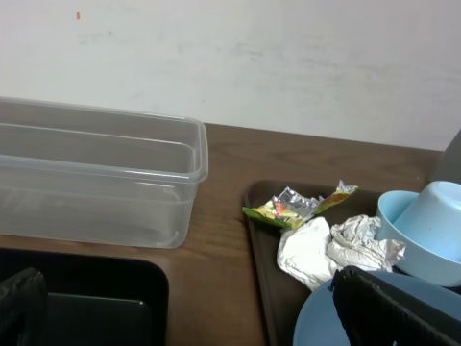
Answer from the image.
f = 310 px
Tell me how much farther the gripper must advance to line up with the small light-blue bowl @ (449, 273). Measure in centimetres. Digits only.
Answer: 15.5
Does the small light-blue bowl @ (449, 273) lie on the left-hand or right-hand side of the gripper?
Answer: right
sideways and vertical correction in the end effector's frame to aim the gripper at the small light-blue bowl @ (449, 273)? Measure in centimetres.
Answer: 25.3 to the right, 14.5 down
